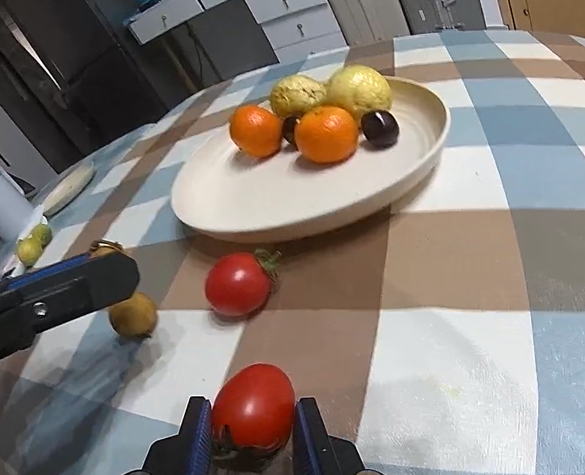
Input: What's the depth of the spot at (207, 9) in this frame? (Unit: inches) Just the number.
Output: 61.9
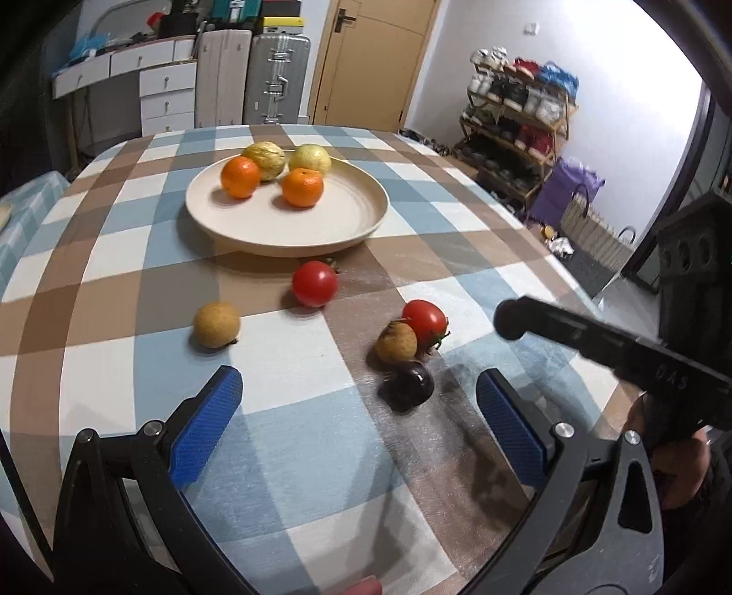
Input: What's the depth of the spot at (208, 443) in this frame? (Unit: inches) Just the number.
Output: 3.0
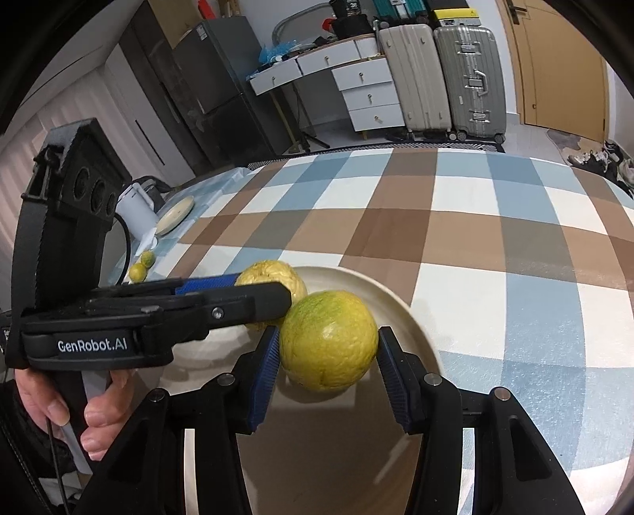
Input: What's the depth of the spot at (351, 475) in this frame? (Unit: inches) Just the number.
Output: 3.7
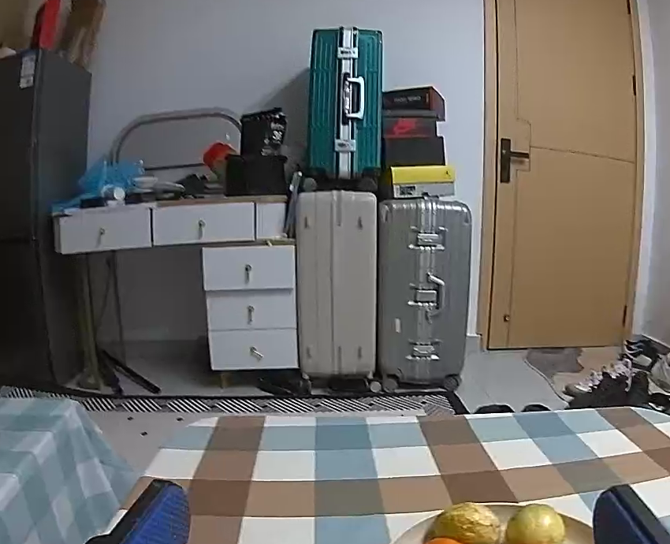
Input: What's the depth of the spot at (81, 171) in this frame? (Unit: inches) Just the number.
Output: 82.2
